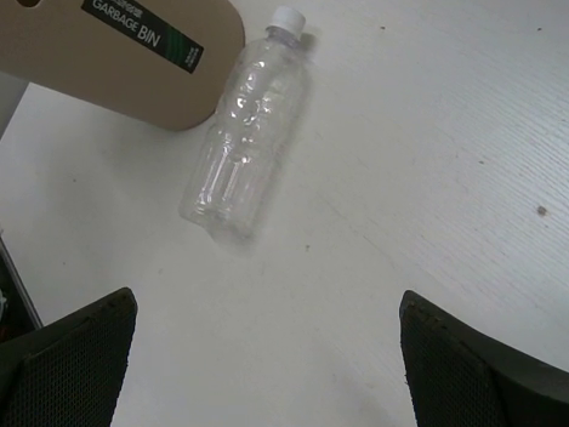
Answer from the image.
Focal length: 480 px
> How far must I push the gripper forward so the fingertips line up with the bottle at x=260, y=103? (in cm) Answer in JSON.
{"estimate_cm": 29.7}
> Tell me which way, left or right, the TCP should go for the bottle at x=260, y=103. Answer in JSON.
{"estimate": "left"}
